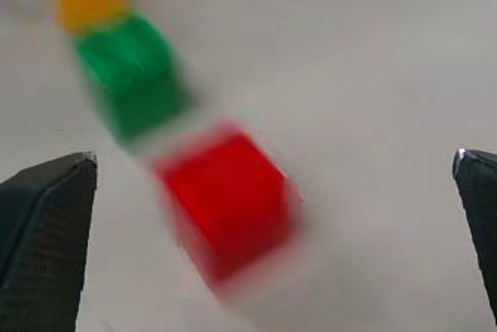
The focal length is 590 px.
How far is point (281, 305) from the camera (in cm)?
17.1
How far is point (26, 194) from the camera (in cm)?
7.5
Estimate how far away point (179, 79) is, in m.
0.211
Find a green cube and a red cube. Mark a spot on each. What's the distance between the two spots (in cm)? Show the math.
Green cube: pixel (127, 58), depth: about 20.5 cm
Red cube: pixel (235, 203), depth: about 15.7 cm
Gap in the image plane: about 5.6 cm
Depth gap = 20.5 - 15.7 = 4.8 cm
Total distance = sqrt(gap in the image plane^2 + depth gap^2) = sqrt(5.6^2 + 4.8^2) = 7.4 cm
